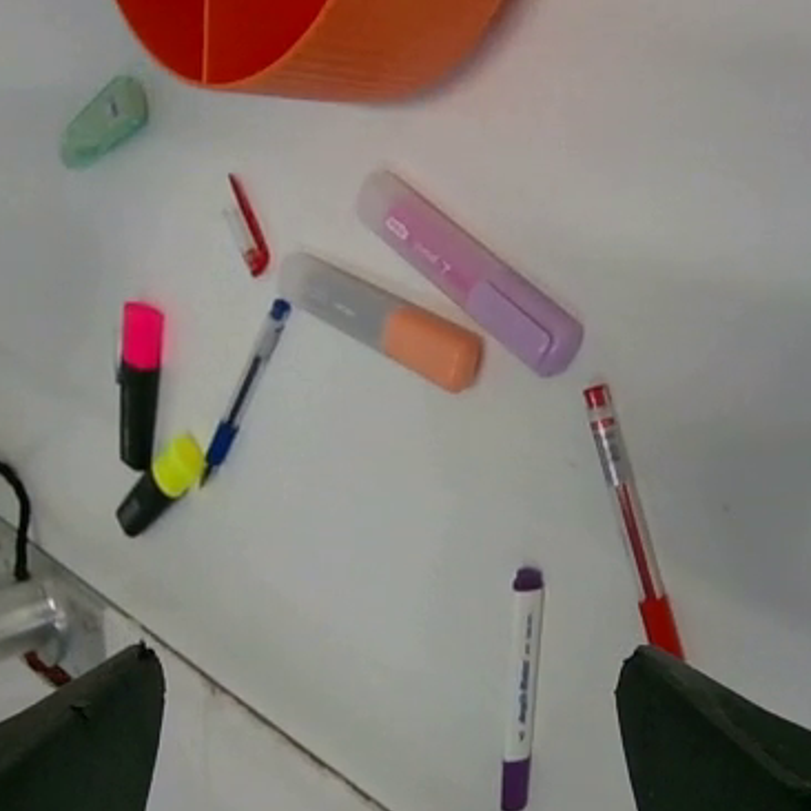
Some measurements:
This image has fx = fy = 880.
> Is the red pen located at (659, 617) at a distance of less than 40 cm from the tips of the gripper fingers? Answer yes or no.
Yes
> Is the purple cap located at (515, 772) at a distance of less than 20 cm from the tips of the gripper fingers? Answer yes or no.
No
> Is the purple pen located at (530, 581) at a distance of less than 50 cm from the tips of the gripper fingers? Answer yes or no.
Yes
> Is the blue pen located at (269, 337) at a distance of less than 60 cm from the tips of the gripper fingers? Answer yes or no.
Yes
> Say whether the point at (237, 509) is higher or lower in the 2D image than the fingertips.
Higher
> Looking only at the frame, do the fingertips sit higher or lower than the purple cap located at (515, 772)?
Higher
